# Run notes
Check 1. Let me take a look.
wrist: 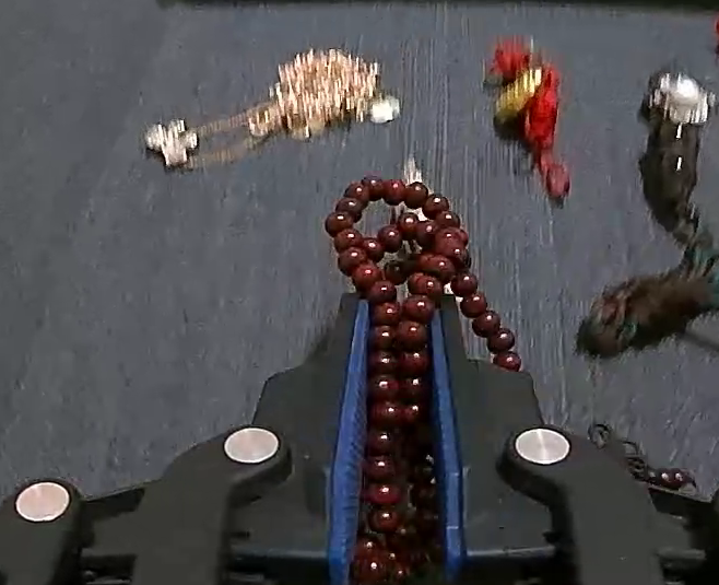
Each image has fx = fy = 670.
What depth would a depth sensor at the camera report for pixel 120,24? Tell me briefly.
The depth of pixel 120,24 is 23.7cm.
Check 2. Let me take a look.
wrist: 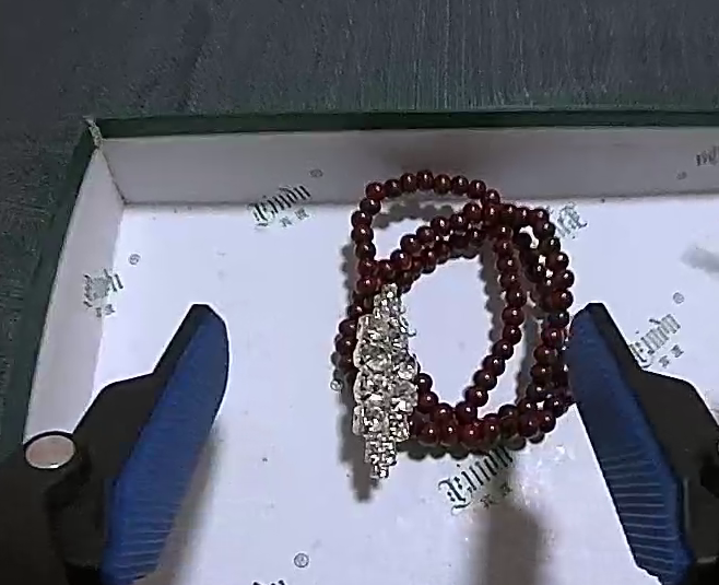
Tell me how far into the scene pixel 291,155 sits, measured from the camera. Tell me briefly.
The camera sees pixel 291,155 at a depth of 17.0cm.
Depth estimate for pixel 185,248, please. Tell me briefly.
The estimated depth of pixel 185,248 from the camera is 18.1cm.
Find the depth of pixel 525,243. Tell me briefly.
Pixel 525,243 has a depth from the camera of 17.1cm.
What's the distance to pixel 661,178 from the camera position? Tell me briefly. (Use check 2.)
Pixel 661,178 is at a depth of 18.1cm.
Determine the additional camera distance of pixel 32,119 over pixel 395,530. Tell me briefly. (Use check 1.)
The depth of pixel 32,119 exceeds that of pixel 395,530 by 10.4cm.
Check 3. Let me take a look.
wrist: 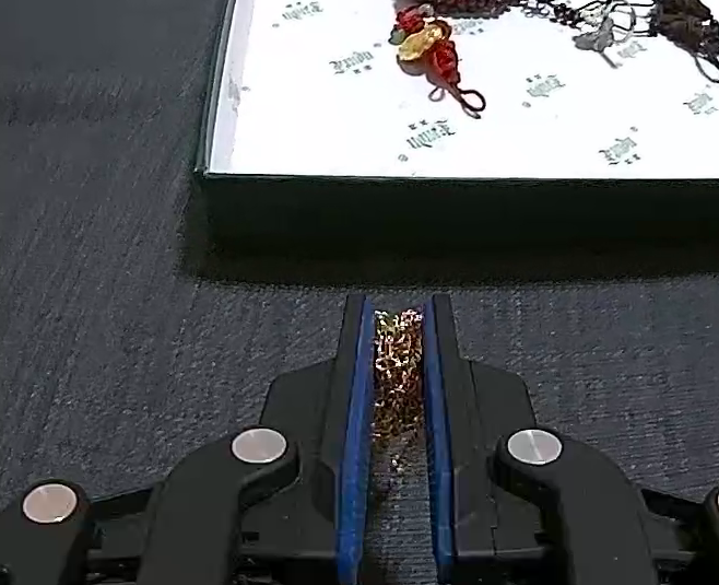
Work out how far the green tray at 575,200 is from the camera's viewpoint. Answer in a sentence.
Measured from the camera, the green tray at 575,200 is 18.0cm away.
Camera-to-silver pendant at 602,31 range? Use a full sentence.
The camera's distance to the silver pendant at 602,31 comes out to 27.3cm.
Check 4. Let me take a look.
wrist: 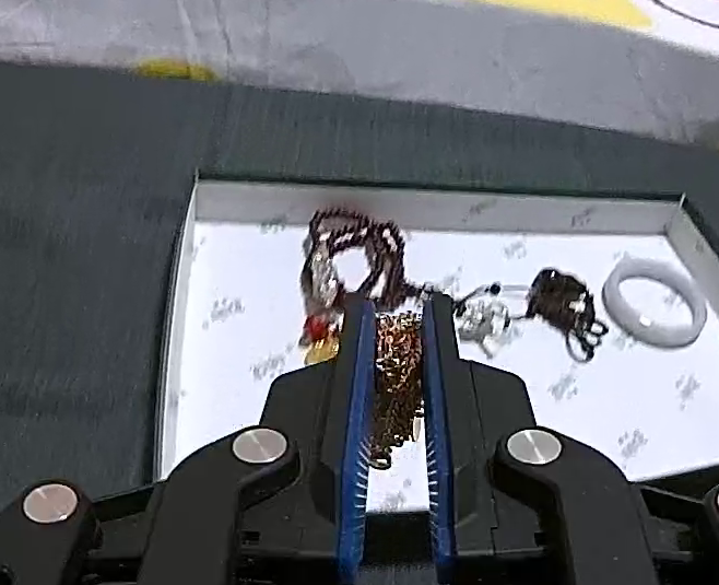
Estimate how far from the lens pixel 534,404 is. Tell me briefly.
Pixel 534,404 lies at roughly 33.2cm from the camera.
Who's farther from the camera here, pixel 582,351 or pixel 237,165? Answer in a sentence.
Comparing pixel 582,351 with pixel 237,165, the object at greater depth is pixel 237,165.
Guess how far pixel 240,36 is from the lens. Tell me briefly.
The depth at pixel 240,36 is 56.0cm.
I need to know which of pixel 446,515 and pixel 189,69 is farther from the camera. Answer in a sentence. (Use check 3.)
In terms of distance to the camera, between pixel 446,515 and pixel 189,69 the larger belongs to pixel 189,69.
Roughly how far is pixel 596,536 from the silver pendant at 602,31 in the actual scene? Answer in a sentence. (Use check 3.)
The distance from pixel 596,536 to the silver pendant at 602,31 is 26.6cm.
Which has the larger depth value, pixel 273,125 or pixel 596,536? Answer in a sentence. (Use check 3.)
Depth comparison of pixel 273,125 and pixel 596,536: the farther is pixel 273,125.
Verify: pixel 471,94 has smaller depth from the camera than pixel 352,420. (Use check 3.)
No
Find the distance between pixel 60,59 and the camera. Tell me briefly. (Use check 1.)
The distance from the camera to pixel 60,59 is 22.6cm.
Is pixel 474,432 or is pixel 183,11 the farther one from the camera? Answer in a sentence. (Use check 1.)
From the camera's viewpoint, the farther of pixel 474,432 and pixel 183,11 is pixel 183,11.
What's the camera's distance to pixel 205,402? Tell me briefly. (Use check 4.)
The depth at pixel 205,402 is 30.5cm.
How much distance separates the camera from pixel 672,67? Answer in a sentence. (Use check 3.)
Relative to the camera, pixel 672,67 sits at a depth of 27.0cm.
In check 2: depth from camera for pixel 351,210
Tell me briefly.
Pixel 351,210 is at a depth of 18.6cm.
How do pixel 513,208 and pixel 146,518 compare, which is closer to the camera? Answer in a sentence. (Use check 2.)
Comparing pixel 513,208 with pixel 146,518, the nearer to the camera is pixel 146,518.
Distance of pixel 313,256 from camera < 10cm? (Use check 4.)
No
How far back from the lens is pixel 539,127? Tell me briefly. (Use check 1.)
The depth of pixel 539,127 is 19.4cm.
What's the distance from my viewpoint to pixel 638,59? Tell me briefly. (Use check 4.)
Pixel 638,59 lies at roughly 56.9cm from the camera.
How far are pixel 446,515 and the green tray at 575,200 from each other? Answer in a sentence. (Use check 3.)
The Euclidean distance from pixel 446,515 to the green tray at 575,200 measures 12.6cm.
